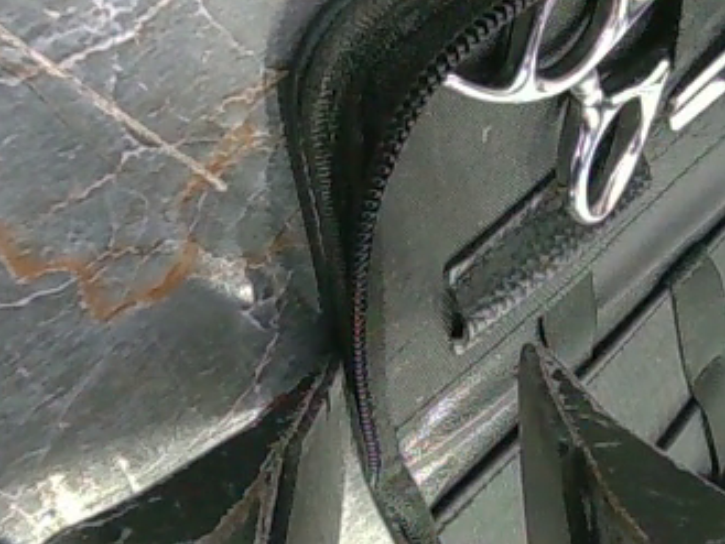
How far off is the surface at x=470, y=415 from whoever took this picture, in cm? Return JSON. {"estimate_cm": 17.6}
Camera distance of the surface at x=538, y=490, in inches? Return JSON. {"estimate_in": 4.2}
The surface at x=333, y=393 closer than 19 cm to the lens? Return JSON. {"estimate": true}
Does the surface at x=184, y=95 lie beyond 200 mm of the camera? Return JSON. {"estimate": false}
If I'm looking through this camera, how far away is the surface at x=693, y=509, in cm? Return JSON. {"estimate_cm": 7.7}
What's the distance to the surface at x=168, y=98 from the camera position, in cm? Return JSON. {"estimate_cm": 10.1}
